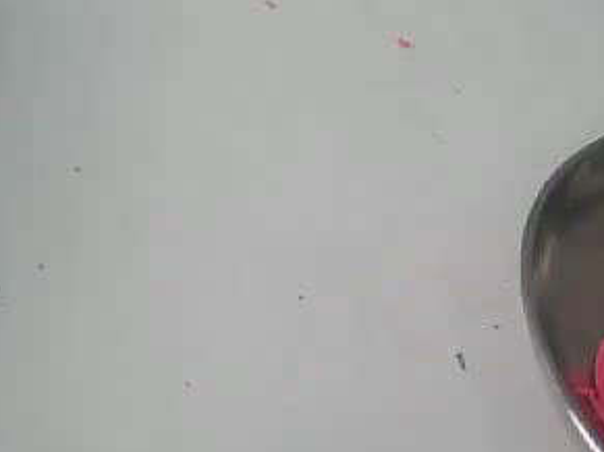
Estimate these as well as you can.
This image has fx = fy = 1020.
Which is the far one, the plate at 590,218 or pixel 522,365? The plate at 590,218.
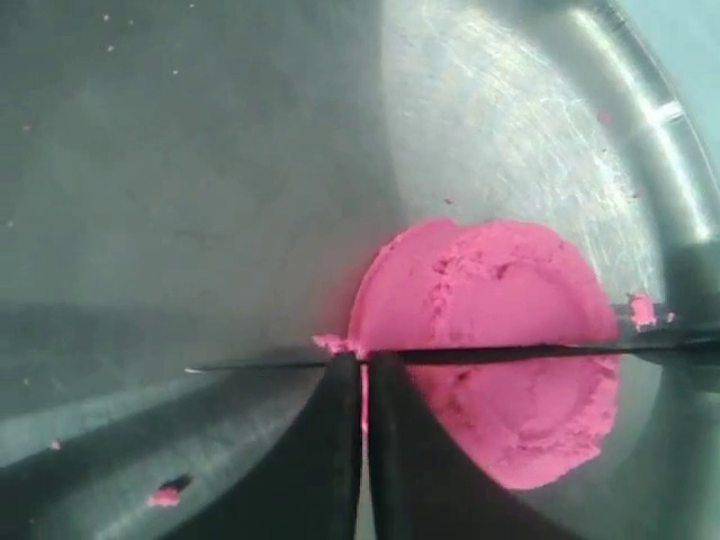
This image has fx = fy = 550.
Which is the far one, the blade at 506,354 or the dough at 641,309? The dough.
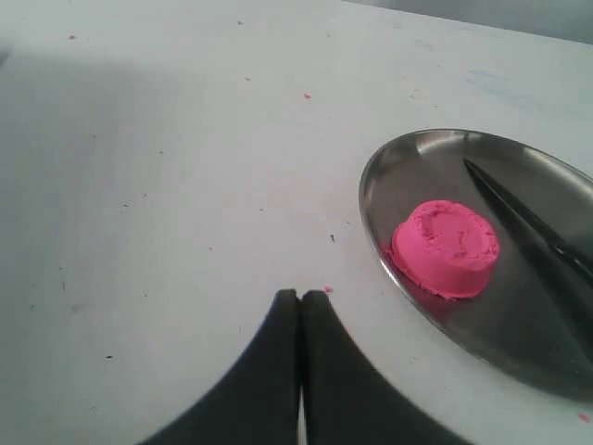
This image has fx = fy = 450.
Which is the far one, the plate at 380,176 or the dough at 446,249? The plate.
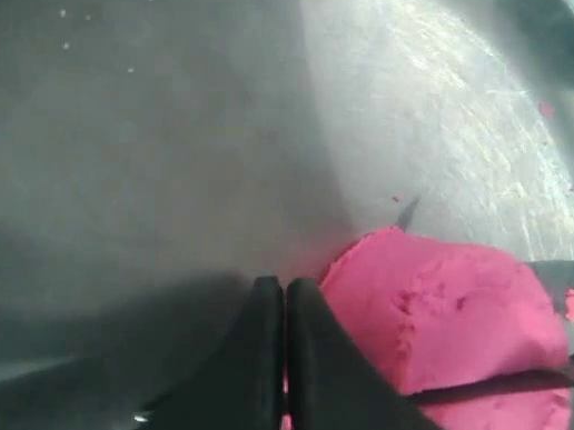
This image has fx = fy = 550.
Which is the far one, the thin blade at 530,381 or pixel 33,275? The thin blade at 530,381.
